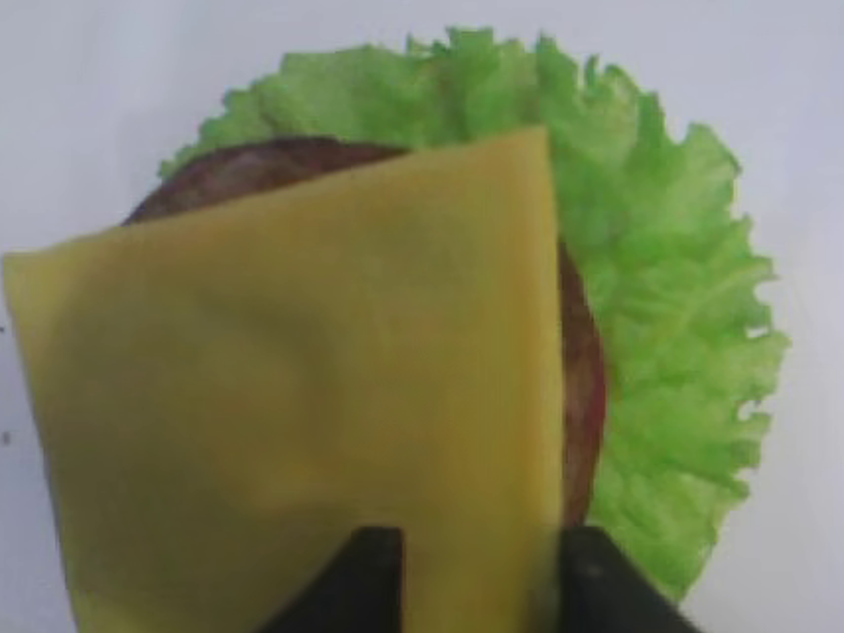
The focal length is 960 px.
(1) I need the gripper to get away from the patty at (215, 176). In the image, should it go down or up?
Solution: Down.
(2) To get to the cheese slice at (269, 373), does the patty at (215, 176) need to travel up or down in the frame?
Solution: Down.
(3) If we drive the gripper forward 27 mm, do the fingertips stop short of the point where they'd be even with the patty at (215, 176)? True or false?
Solution: True.
